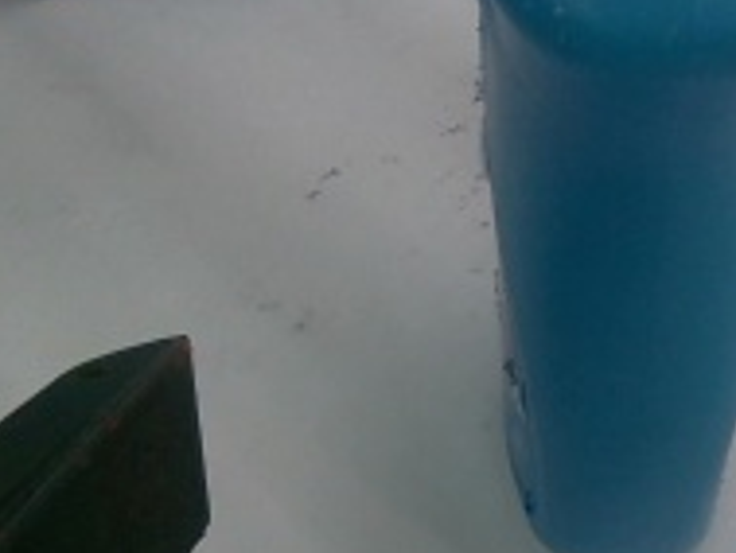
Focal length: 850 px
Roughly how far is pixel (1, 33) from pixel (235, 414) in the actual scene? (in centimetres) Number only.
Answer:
27.1
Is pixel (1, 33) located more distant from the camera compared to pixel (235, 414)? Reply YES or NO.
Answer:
YES
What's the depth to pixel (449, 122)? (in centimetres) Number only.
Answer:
34.1
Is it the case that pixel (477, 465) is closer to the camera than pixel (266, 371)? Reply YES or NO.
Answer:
YES
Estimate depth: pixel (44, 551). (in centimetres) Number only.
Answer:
6.8
